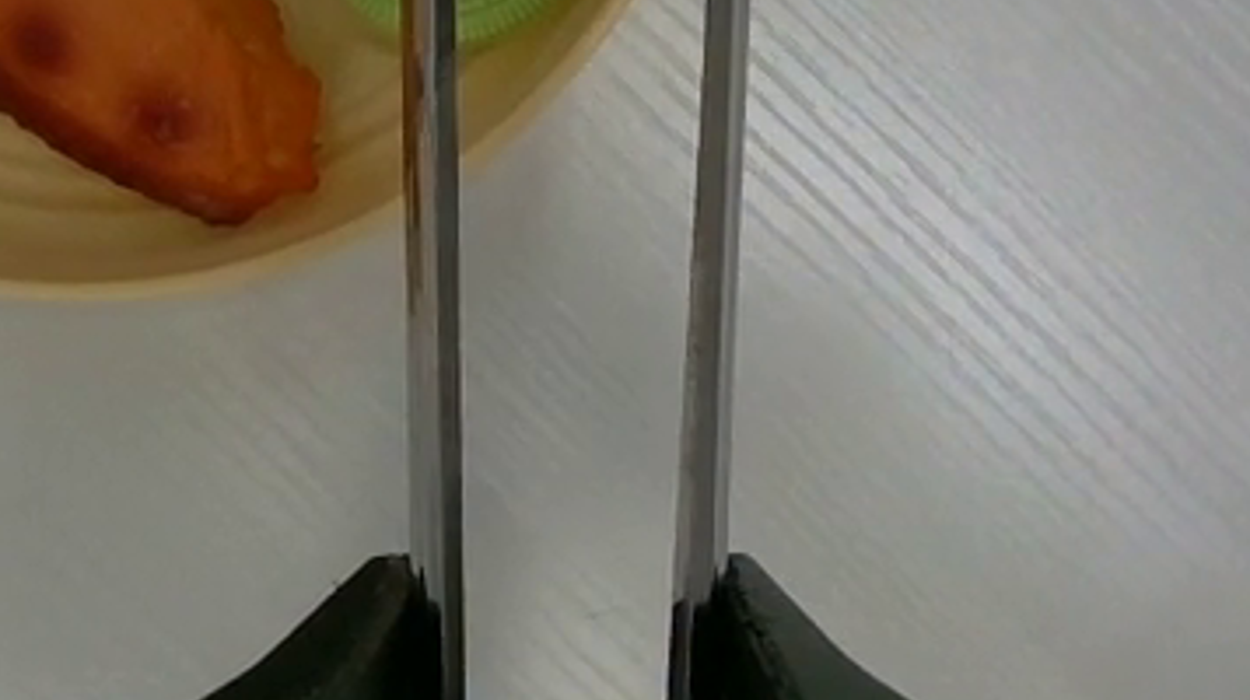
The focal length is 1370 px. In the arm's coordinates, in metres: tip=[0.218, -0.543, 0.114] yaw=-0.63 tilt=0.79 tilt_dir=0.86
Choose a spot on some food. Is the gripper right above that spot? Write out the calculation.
Food: pixel (134, 54)
Where the gripper would land: (527, 476)
Offset right in the picture ≈ -0.060 m
Offset up in the picture ≈ 0.069 m
Picture right, in the arm's axes = (cos(yaw), sin(yaw)) = (cos(-0.63), sin(-0.63)) = (0.808, -0.589)
Picture up, in the arm's axes = (-sin(yaw), cos(yaw)) = (0.589, 0.808)
Move = offset right × picture right + offset up × picture up = -0.060 × (0.808, -0.589) + 0.069 × (0.589, 0.808) = (-0.008, 0.091) m
Target = tip + move = (0.218, -0.543) + (-0.008, 0.091) = (0.210, -0.452) m
Distance to move = √((-0.008)² + 0.091²) = 0.091 m
Lined up (within 0.02 m)? 0.091 ≥ 0.02, so no
